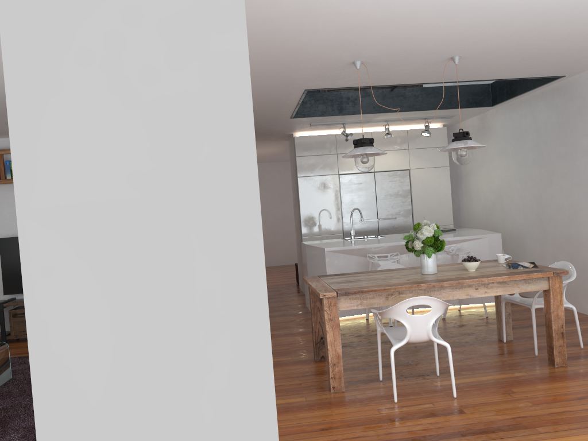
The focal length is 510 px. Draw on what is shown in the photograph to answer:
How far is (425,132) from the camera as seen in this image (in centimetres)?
715

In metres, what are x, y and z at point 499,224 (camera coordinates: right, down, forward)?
(2.85, 0.05, 7.07)

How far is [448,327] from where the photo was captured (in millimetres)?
5312

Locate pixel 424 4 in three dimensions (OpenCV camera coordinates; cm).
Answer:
(78, -129, 304)

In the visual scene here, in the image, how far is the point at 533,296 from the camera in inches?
251

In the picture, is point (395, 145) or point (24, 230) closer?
point (24, 230)

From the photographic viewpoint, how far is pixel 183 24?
1696 millimetres

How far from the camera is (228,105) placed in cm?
172

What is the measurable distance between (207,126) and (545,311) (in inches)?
130

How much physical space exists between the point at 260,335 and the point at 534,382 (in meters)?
2.71

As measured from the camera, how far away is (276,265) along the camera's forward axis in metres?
12.3

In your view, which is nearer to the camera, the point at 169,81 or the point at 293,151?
the point at 169,81

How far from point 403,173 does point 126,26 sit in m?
6.62

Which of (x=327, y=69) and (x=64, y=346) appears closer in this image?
(x=64, y=346)

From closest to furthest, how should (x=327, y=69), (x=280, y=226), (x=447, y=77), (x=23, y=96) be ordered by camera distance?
(x=23, y=96), (x=327, y=69), (x=447, y=77), (x=280, y=226)

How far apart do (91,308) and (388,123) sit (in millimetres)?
6499

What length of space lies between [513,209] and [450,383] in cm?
369

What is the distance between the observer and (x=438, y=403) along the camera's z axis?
132 inches

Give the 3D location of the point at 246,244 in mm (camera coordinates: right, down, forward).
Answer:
(-163, 81, 1728)

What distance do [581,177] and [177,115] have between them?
494 centimetres

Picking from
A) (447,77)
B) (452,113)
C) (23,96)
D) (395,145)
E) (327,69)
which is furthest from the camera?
(395,145)

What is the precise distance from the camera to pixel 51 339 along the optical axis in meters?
1.67

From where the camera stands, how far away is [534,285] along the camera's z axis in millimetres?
3859
